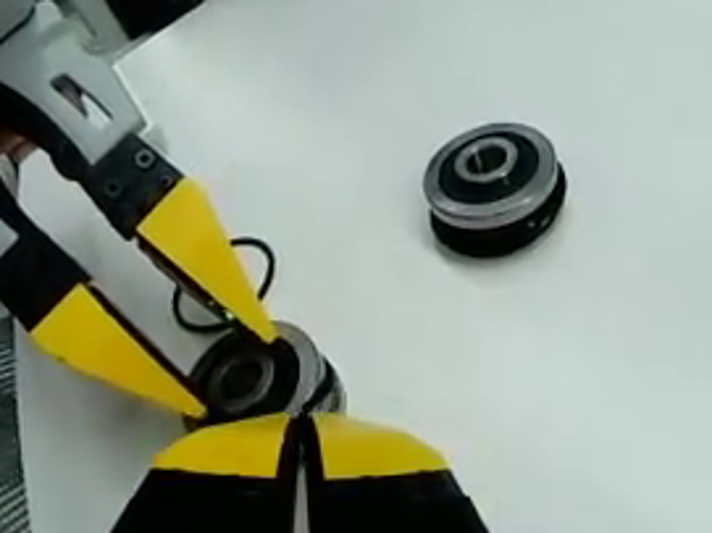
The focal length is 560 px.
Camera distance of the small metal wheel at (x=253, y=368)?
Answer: 0.144m
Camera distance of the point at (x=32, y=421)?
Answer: 0.187m
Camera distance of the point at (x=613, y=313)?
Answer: 0.133m
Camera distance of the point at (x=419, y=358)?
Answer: 0.150m
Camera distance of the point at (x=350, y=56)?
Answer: 0.286m
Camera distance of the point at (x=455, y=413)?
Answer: 0.134m
